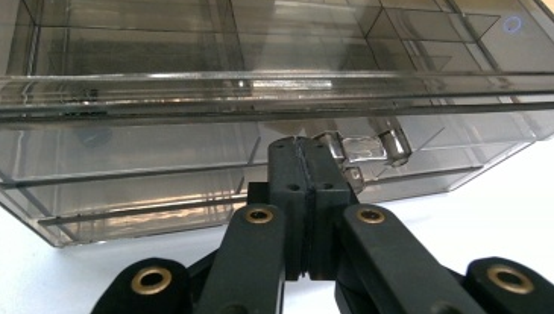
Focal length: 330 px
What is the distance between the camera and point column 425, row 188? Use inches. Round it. 8
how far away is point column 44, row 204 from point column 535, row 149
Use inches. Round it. 13
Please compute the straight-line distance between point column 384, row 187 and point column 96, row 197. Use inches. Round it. 5
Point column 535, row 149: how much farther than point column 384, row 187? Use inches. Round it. 3
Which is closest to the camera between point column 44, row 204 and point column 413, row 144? point column 44, row 204
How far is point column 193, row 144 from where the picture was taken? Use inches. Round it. 4
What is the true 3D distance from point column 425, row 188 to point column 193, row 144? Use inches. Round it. 6
